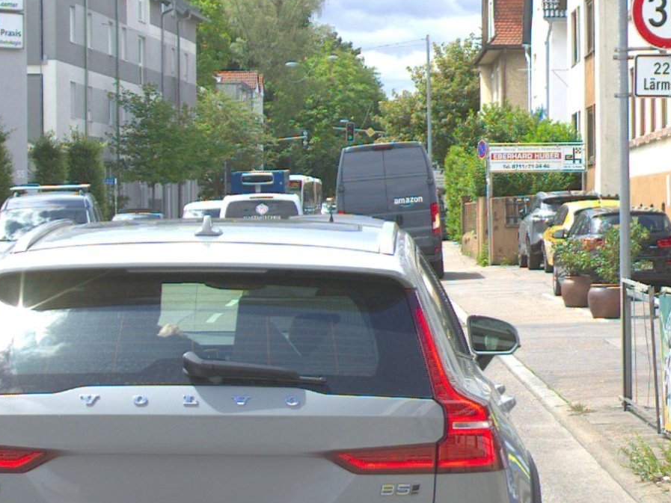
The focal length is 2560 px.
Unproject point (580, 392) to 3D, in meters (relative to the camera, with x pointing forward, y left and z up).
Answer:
(20.89, -2.00, -1.15)

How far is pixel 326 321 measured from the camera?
758cm

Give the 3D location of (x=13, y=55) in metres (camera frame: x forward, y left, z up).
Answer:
(72.93, 9.13, 5.51)

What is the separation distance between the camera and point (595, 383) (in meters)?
21.7

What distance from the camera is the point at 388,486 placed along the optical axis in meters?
6.29

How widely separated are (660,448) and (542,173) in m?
49.5

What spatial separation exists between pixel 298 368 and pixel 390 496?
1.76 m

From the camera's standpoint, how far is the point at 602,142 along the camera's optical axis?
6412 cm

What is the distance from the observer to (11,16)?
72.7 metres

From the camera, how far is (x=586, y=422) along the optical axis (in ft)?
59.6

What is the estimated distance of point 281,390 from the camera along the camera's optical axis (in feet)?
25.6

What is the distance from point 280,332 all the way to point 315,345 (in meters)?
0.19

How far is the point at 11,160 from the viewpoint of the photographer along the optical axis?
69252mm

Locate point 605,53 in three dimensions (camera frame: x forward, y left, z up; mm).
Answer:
(67771, -7145, 5223)

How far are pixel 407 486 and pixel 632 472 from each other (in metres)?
8.59

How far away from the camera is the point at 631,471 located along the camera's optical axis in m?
14.9
